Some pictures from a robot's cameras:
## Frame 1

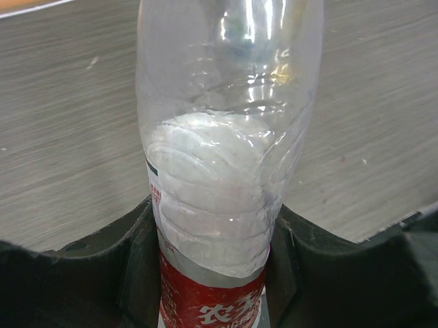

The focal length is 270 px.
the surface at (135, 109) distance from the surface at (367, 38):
41.2cm
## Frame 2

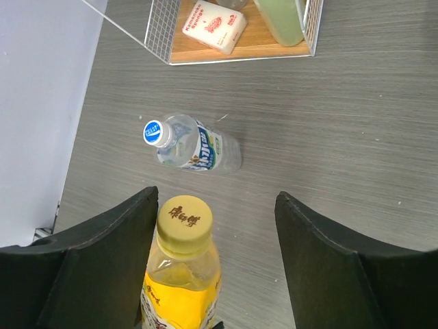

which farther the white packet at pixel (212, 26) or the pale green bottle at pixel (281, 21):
the white packet
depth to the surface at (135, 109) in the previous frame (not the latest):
36.6cm
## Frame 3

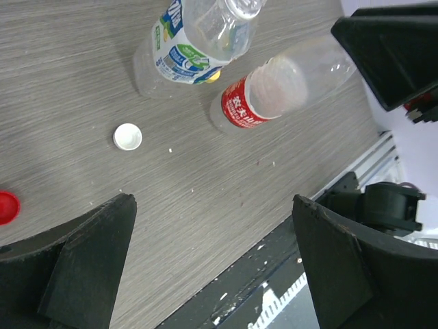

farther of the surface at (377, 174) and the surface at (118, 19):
the surface at (377, 174)
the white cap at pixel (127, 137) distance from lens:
31.1cm
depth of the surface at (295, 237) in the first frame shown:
8.4cm
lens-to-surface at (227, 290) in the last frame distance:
39.2cm
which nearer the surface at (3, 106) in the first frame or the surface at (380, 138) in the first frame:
the surface at (3, 106) in the first frame
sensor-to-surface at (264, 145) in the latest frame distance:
44.3cm
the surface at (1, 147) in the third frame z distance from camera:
25.7cm
